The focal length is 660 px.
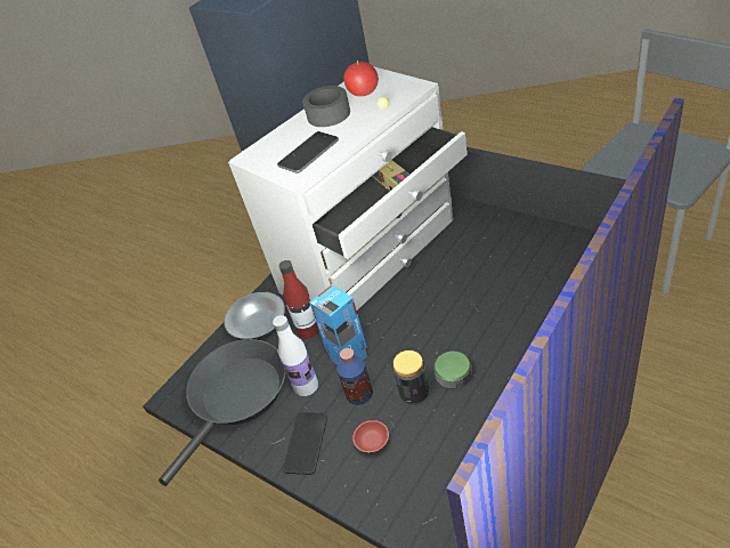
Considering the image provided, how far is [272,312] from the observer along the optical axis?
1.735m

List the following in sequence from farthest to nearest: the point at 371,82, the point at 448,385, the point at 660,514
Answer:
the point at 660,514 → the point at 371,82 → the point at 448,385

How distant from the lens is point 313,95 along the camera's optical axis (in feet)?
5.126

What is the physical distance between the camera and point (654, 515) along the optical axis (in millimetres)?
2018

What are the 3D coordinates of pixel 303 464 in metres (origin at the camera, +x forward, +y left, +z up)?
(1.392, 0.129, -0.401)

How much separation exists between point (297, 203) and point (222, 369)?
0.494 meters

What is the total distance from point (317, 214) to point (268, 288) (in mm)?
455

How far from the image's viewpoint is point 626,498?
207.1 centimetres

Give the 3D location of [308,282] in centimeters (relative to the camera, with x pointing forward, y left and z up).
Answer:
(161.4, 13.8, -2.1)

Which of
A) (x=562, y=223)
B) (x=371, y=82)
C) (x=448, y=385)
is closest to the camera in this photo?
(x=448, y=385)

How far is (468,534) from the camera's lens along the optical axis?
3.096 ft

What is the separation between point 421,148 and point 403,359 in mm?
581

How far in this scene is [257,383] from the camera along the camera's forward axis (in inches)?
62.13

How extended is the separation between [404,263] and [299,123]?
44.1cm

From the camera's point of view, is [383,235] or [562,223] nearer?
[383,235]

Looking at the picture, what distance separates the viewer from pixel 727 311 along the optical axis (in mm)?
2512

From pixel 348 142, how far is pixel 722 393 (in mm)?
1666

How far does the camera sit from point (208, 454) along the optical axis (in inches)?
97.42

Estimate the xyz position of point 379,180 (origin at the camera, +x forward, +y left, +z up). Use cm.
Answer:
(161.6, -3.5, 22.9)

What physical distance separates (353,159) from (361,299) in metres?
0.386

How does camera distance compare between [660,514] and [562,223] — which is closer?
[562,223]

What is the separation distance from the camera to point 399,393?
4.782 ft

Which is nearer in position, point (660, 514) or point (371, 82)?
point (371, 82)
